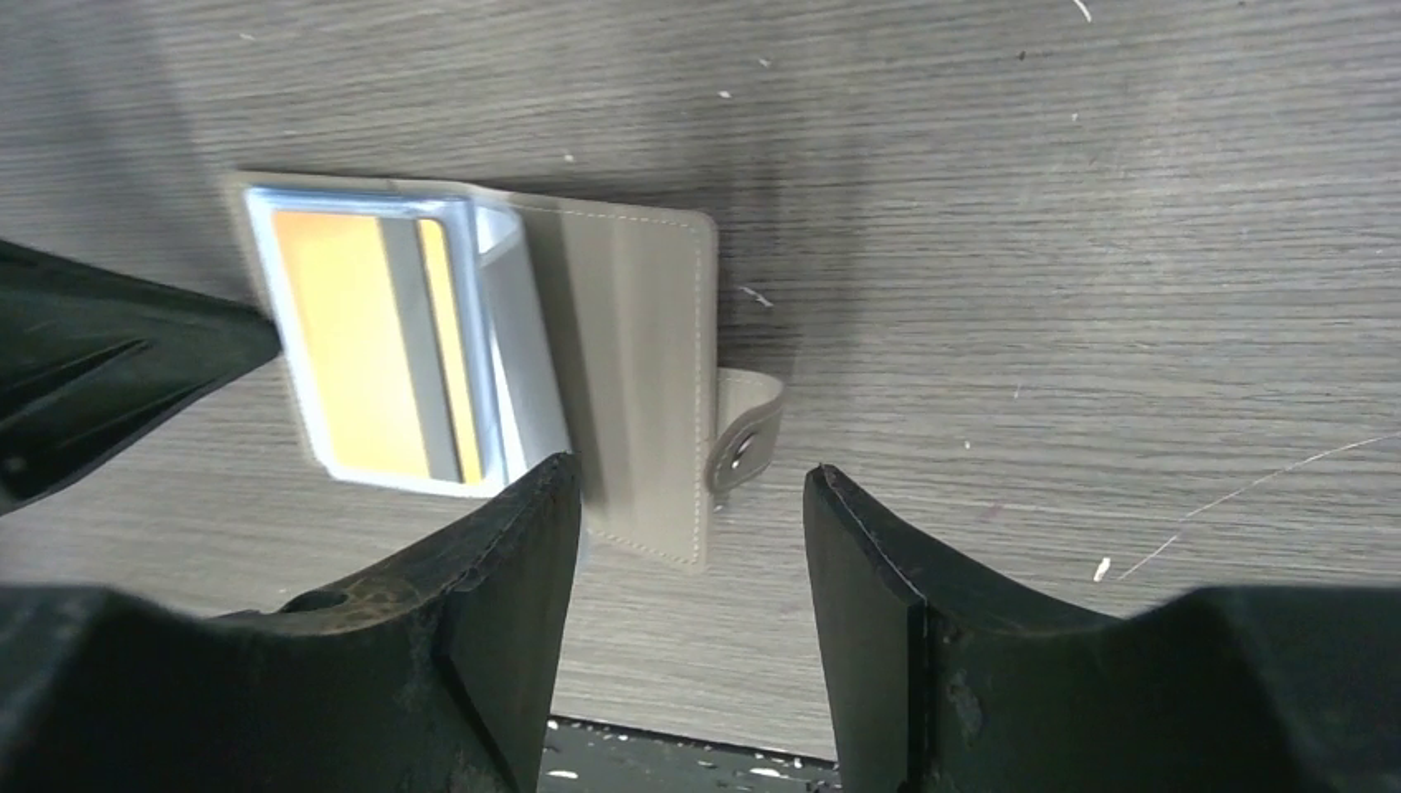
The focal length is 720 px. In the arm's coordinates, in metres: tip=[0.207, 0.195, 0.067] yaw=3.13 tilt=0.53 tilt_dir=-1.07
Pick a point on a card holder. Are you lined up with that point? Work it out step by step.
Card holder: at (673, 420)
Where the gripper would land: (753, 375)
Gap right in the picture: about -0.022 m
Gap up in the picture: about -0.014 m
Picture right, in the arm's axes = (cos(yaw), sin(yaw)) = (cos(3.13), sin(3.13)) = (-1.000, 0.012)
Picture up, in the arm's axes = (-sin(yaw), cos(yaw)) = (-0.012, -1.000)
Move = gap right * picture right + gap up * picture up = -0.022 * (-1.000, 0.012) + (-0.014) * (-0.012, -1.000) = (0.022, 0.014) m
Goal = tip + move = (0.207, 0.195) + (0.022, 0.014) = (0.229, 0.209) m
Distance to move = sqrt(0.022^2 + 0.014^2) = 0.026 m
Lined up (within 0.02 m)? 0.026 >= 0.02, so no
